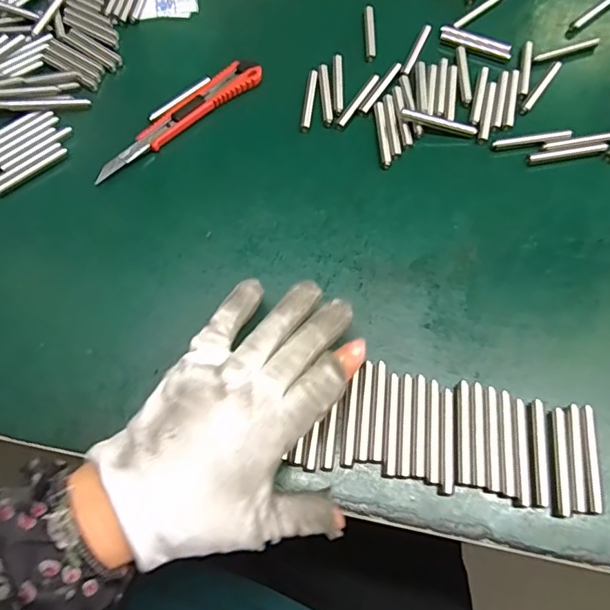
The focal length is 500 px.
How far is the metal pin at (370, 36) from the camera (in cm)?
41.7
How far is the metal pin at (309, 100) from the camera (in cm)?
38.8
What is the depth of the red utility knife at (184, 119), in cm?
38.4
